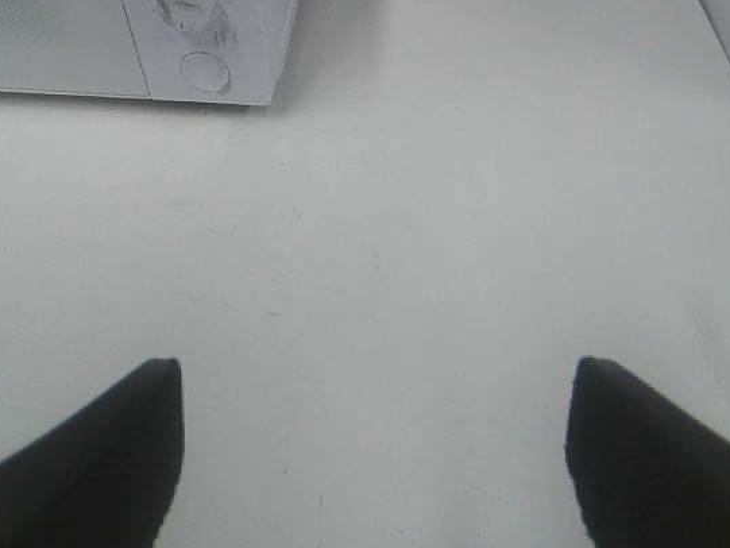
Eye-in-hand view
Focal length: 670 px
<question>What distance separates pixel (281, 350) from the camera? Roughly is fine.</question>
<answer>about 16 in</answer>
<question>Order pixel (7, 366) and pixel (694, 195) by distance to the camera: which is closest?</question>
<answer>pixel (7, 366)</answer>
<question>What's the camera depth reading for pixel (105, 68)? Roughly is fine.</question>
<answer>about 20 in</answer>
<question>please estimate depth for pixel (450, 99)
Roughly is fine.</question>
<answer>about 22 in</answer>
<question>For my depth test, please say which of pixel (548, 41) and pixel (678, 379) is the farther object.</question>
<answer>pixel (548, 41)</answer>
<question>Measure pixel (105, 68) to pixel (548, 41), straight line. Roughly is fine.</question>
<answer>about 15 in</answer>
